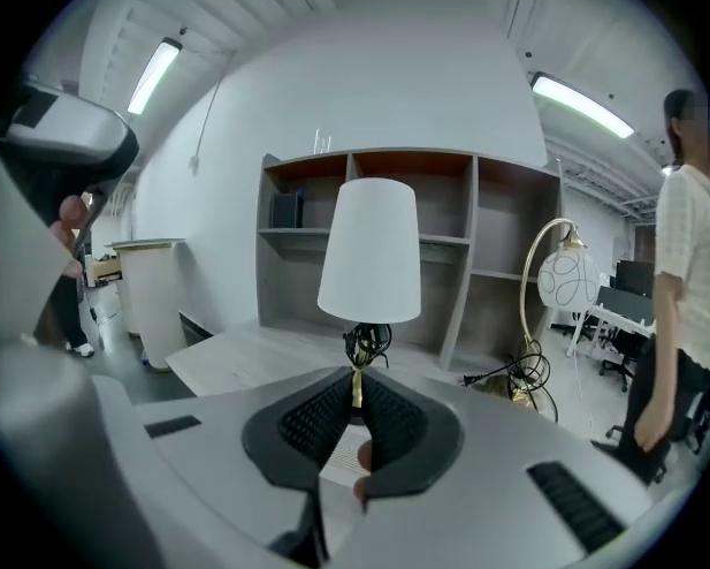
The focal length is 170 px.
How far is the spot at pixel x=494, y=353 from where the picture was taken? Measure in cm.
44.2 cm.

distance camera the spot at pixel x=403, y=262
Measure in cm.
18.8 cm.

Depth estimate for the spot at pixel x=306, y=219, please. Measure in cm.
56.7 cm.

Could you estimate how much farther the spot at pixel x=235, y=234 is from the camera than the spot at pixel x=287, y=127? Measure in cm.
17.8 cm.

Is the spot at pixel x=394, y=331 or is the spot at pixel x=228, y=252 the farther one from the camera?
The spot at pixel x=228, y=252.

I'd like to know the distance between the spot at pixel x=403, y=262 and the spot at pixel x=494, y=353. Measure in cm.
52.1 cm.

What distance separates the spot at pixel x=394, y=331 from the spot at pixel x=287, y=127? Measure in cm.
90.1 cm.

